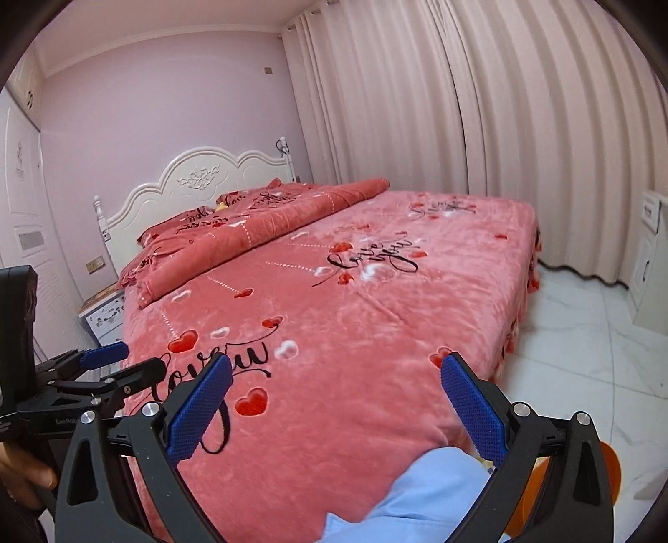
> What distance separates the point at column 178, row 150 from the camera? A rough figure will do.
1.63 m
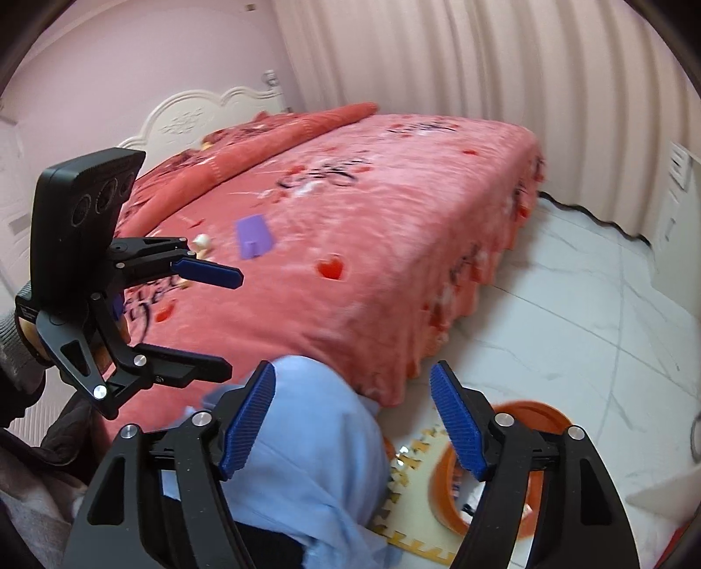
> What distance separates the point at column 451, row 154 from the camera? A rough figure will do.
0.64 m
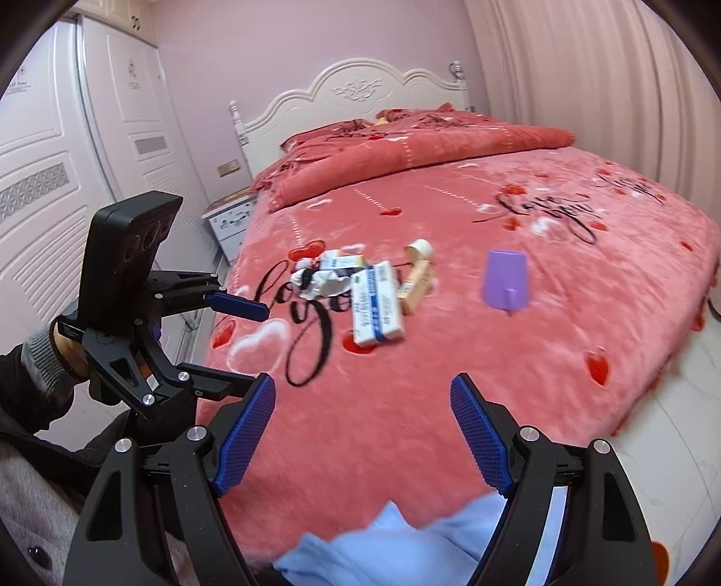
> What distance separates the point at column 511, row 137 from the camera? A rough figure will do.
0.96 m
